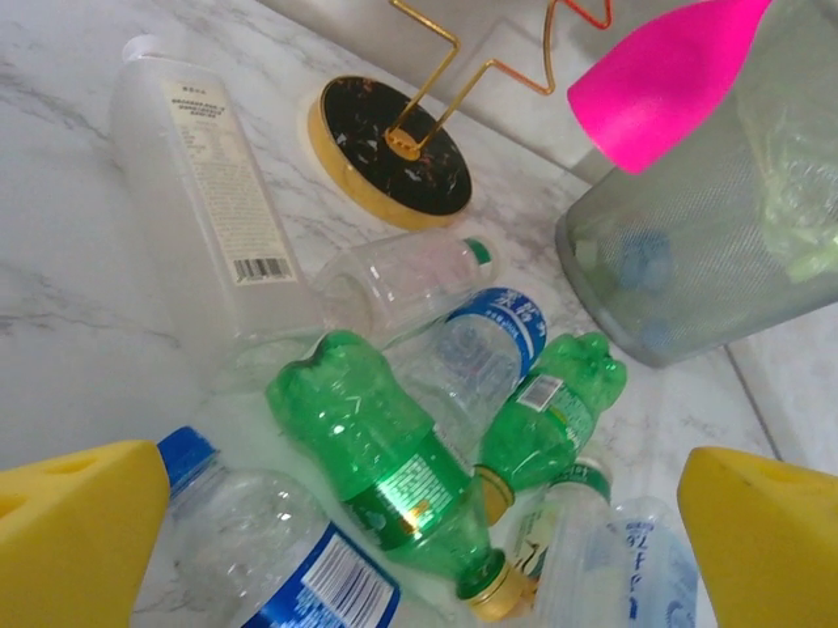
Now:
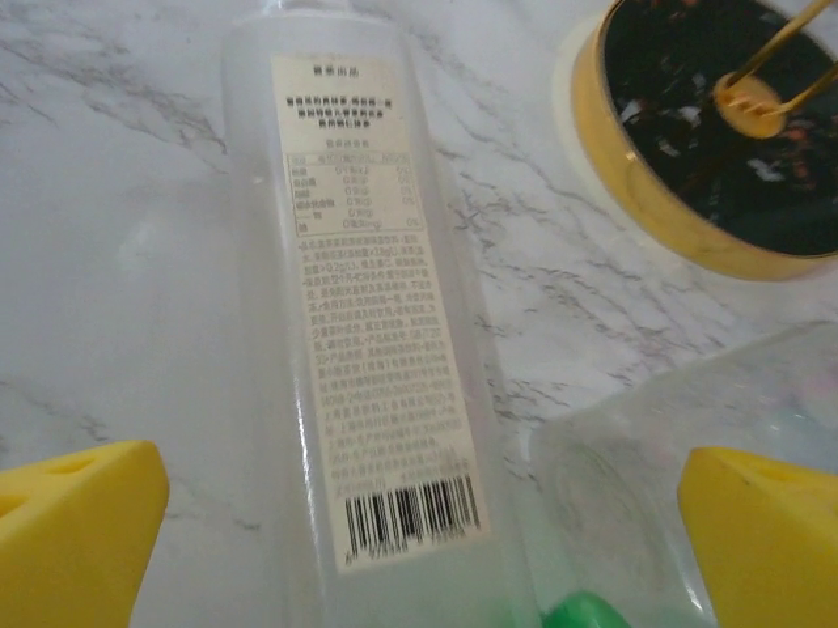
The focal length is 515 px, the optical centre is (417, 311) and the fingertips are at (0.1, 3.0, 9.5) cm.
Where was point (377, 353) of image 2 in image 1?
[237, 209]
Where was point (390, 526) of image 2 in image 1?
[254, 271]
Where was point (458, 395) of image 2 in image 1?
[275, 229]
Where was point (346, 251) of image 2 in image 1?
[215, 168]
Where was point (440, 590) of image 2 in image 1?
[279, 296]
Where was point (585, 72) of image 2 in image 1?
[315, 117]
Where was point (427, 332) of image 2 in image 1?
[258, 204]
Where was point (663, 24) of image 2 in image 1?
[355, 98]
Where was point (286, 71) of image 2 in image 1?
[168, 86]
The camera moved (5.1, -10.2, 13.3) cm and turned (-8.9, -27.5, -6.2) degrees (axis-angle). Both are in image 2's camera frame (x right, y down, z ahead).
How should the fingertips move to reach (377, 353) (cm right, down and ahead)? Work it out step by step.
Same point in image 1: (237, 209)
Lens distortion: small
With the camera's turn undone = (237, 209) rotated by (8.9, 27.5, 6.2) degrees = (506, 122)
Parallax in y = 122 - 353 = -231 px
Pixels from centre = 122 - 311 = -189 px
Depth = (focal length × move down - pixels from centre × move ahead) / parallax = (515 × (-10.2) - (-189) × 13.3) / (-231) = (-5253 - (-2513.7)) / (-231) = -2739.3 / (-231) = 11.9 cm
Right of the camera = (x - centre x) × depth / focal length = (377 - 417) × 11.9 / 515 = -0.9 cm
Down from the camera = (y - centre y) × depth / focal length = (353 - 311) × 11.9 / 515 = 1.0 cm
Offset = (right, down, depth) - fingertips = (-0.9, 1.0, 11.9) - (0.1, 3.0, 9.5) = (-1.0, -2.0, 2.4) cm
Between the fingers? no
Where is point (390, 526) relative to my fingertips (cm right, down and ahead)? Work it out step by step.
Same point in image 1: (254, 271)
Lens distortion: small
With the camera's turn undone = (254, 271) rotated by (8.9, 27.5, 6.2) degrees = (516, 186)
Parallax in y = 186 - 526 = -340 px
Pixels from centre = 186 - 311 = -125 px
Depth = (focal length × move down - pixels from centre × move ahead) / parallax = (515 × (-10.2) - (-125) × 13.3) / (-340) = (-5253 - (-1662.5)) / (-340) = -3590.5 / (-340) = 10.6 cm
Right of the camera = (x - centre x) × depth / focal length = (390 - 417) × 10.6 / 515 = -0.6 cm
Down from the camera = (y - centre y) × depth / focal length = (526 - 311) × 10.6 / 515 = 4.4 cm
Offset = (right, down, depth) - fingertips = (-0.6, 4.4, 10.6) - (0.1, 3.0, 9.5) = (-0.7, 1.4, 1.1) cm
Between the fingers? no
